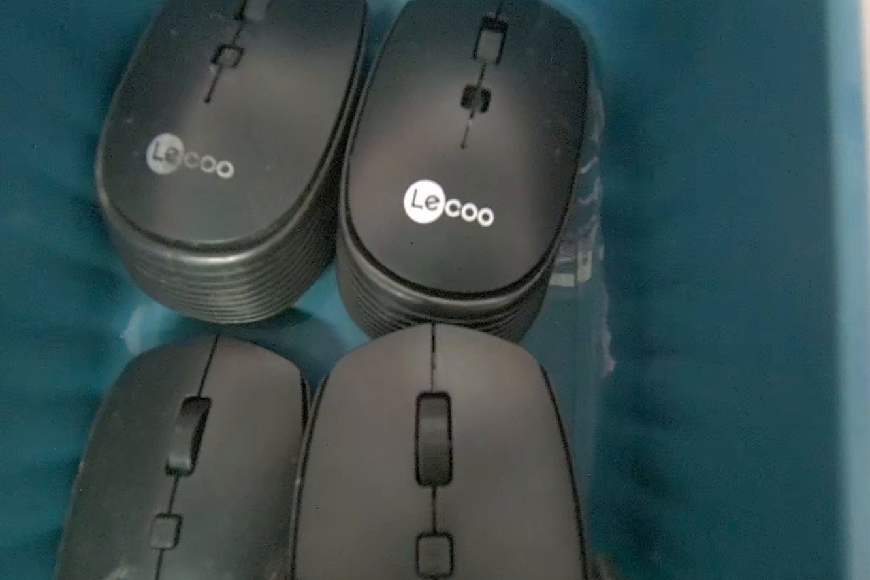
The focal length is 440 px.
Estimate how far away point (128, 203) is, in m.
0.106
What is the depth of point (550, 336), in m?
0.135
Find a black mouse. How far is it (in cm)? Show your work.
Pixel: (460, 439)
Endpoints: (294, 527), (582, 527)
Size in the image = 582 - 294 = 288 px
Actual size ~ 5.5 cm
Distance = focal length * actual size / size in the image = 440 * 5.5 / 288 = 8.4 cm
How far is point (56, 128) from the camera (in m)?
0.102
